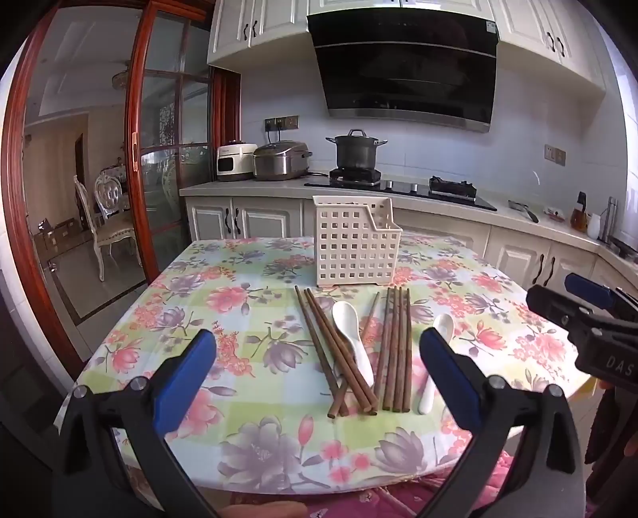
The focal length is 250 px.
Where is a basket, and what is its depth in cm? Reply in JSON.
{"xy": [357, 238], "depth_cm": 39.7}
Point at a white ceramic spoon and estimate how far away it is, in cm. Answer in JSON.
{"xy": [344, 313], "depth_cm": 35.2}
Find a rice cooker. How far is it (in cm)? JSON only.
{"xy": [235, 162], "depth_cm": 127.7}
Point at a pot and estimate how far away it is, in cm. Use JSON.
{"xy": [355, 150], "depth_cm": 101.6}
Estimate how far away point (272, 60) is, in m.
1.180
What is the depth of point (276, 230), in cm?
108.9
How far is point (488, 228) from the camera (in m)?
0.728
